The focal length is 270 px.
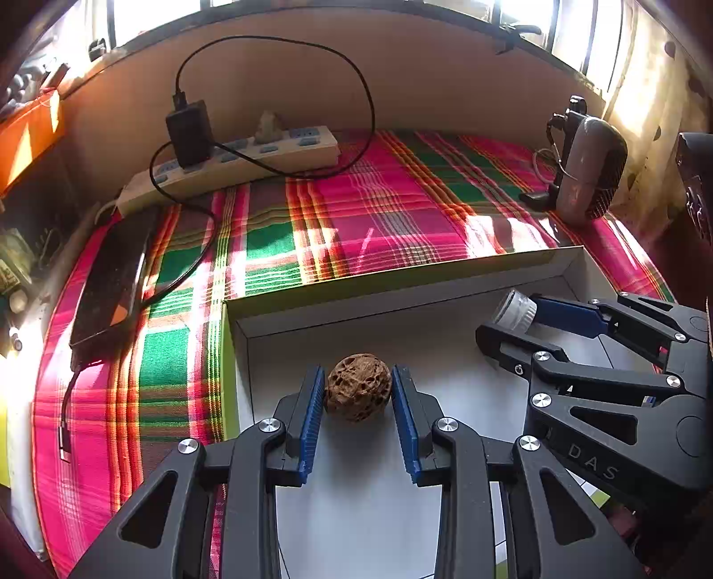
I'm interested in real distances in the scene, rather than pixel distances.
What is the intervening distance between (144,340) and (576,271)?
313mm

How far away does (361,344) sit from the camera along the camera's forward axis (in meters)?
0.14

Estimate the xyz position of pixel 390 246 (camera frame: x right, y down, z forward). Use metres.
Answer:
(0.023, -0.038, 0.186)

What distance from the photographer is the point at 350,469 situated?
0.11m

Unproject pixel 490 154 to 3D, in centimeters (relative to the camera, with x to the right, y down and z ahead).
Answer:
(19.8, -21.9, 32.8)

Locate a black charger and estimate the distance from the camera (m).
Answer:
(189, 131), 0.199 m

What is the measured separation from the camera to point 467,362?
0.454 ft

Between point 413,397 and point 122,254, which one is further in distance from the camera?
point 122,254

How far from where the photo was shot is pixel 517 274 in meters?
0.16

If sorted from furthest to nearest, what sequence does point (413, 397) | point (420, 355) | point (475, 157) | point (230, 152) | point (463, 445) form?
point (475, 157) > point (230, 152) > point (420, 355) > point (413, 397) > point (463, 445)

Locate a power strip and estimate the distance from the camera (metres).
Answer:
(231, 165), 0.226 metres

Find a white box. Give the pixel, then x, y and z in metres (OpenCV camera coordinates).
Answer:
(401,285), at (0.023, -0.009, 0.138)

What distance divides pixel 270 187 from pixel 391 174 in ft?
0.40

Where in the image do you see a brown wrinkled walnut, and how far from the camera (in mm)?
[358, 387], 102 mm

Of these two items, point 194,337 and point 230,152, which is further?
point 230,152

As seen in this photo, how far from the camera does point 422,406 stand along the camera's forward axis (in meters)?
0.09

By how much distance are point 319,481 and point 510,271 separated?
159 mm

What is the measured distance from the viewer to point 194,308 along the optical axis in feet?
0.50

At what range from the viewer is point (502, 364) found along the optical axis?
0.378ft

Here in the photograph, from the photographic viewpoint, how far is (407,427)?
0.264 ft

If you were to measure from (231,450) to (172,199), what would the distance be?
0.844 feet

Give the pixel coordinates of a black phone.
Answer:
(111, 276)
